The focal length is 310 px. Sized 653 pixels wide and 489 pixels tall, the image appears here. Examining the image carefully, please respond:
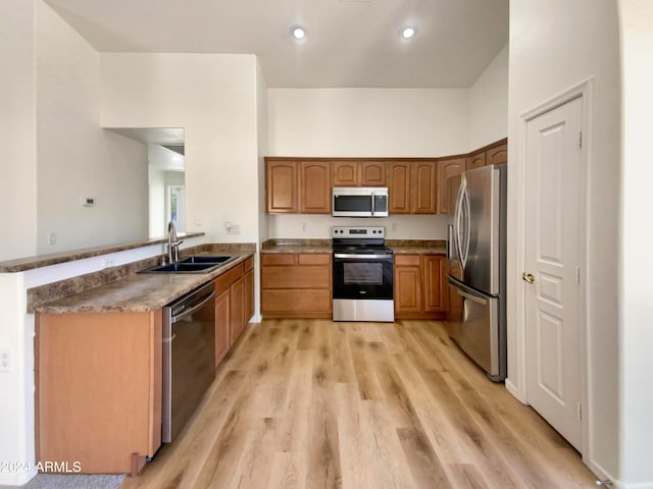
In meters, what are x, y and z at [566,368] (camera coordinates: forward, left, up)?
(1.78, -1.39, -0.72)

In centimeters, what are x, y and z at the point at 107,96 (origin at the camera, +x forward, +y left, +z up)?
(361, 257, 174)

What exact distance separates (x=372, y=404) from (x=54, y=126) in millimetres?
3828

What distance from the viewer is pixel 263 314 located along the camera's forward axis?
3914 millimetres

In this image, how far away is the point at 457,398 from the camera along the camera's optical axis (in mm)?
2234

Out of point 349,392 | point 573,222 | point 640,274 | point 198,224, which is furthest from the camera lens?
point 198,224

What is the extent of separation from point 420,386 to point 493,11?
136 inches

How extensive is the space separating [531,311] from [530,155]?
107 centimetres

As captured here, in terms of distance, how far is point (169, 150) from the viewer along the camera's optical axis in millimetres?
5281

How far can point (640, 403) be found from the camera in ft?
4.65

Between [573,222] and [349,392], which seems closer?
[573,222]

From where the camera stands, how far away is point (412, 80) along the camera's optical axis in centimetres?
428

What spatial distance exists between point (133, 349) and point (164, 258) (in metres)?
1.29

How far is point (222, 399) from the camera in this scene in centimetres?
221

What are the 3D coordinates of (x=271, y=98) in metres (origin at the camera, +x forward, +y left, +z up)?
(4.47, 0.79, 2.13)

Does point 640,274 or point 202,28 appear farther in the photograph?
point 202,28

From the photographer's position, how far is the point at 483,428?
191cm

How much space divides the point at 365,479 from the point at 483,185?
223 centimetres

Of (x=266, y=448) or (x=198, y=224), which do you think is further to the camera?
(x=198, y=224)

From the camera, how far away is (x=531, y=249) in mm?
2098

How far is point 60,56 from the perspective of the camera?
3.04 meters

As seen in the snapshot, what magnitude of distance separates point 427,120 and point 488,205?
2.54 meters

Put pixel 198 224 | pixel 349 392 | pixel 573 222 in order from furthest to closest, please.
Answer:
1. pixel 198 224
2. pixel 349 392
3. pixel 573 222
